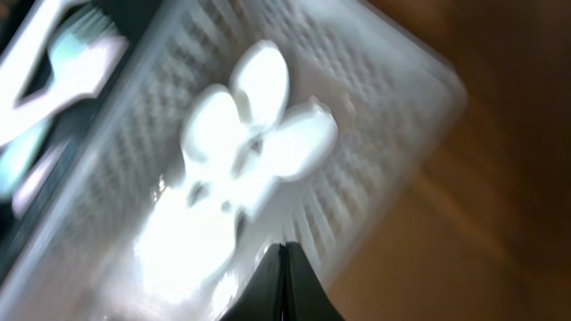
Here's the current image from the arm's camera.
**I'd like the distance from the camera to the white basket at pixel [391, 93]. Use cm.**
21.3 cm

**Quick check: width of the white spoon at pixel [259, 86]? Use cm.**
4.0 cm

**Distance between the white spoon at pixel [259, 86] and the white basket at pixel [391, 93] please
Use cm.**
9.7 cm

